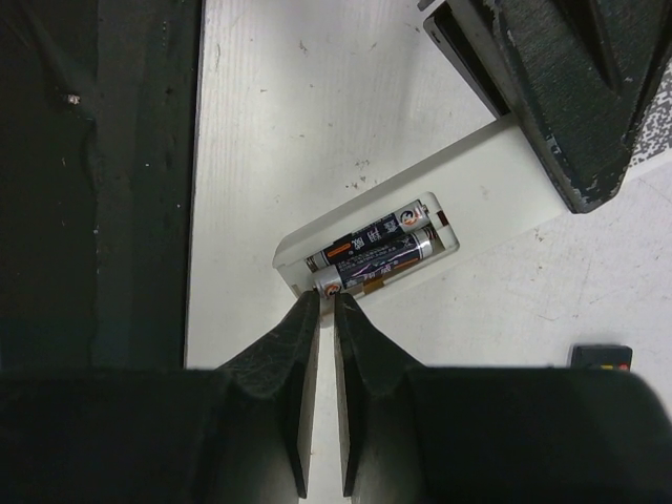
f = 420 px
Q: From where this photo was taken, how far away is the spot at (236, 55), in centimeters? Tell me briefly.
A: Maybe 27.7 cm.
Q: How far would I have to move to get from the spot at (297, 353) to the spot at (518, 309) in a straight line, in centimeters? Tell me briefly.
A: approx 29.6 cm
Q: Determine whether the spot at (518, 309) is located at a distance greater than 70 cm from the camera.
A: No
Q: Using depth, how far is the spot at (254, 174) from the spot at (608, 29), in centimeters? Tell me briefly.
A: About 22.8 cm apart.
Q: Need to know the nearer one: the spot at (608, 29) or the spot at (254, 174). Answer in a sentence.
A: That's the spot at (608, 29).
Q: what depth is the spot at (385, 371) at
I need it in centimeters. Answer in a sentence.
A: The camera is 7.9 cm from the spot at (385, 371).
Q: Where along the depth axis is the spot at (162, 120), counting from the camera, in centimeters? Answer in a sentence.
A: That's 28.2 cm.
